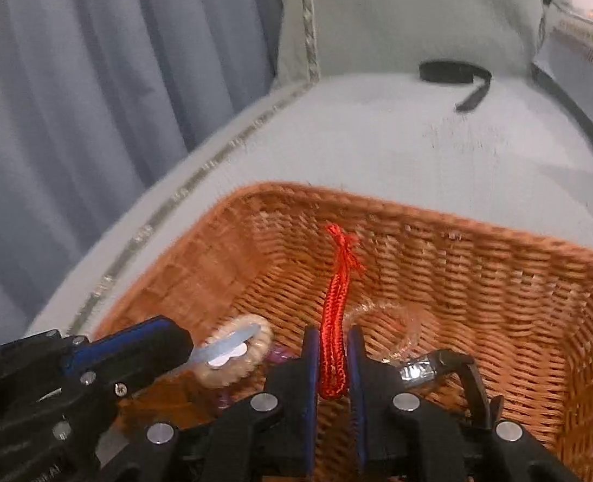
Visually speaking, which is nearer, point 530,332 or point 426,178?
point 530,332

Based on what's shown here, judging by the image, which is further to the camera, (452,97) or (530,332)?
(452,97)

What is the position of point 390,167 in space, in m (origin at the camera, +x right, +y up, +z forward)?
(0.107, 0.086, 0.371)

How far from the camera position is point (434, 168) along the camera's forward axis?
352 millimetres

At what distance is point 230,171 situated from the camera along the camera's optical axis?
1.517ft

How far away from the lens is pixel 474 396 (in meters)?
0.117

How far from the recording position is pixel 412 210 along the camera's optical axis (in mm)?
192

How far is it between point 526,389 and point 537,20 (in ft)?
3.108

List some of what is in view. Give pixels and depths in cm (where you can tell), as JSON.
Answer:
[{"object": "black watch", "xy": [449, 366], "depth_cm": 11.7}, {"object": "clear bracelet", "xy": [406, 317]}, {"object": "red braided cord bracelet", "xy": [338, 296]}, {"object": "orange wicker basket", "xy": [579, 307], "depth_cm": 13.7}, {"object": "cream beaded bracelet", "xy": [249, 334]}]

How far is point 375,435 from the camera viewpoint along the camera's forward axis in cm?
6.9

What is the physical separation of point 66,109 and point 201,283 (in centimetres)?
46.8

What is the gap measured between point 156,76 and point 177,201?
33.9 cm

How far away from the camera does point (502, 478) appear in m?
0.046

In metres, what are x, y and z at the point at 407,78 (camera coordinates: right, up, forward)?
(0.266, 0.408, 0.729)

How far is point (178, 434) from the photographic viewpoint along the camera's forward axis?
0.065 metres

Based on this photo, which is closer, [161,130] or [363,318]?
[363,318]

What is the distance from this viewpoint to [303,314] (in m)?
0.216

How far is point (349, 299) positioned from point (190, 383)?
11.7 centimetres
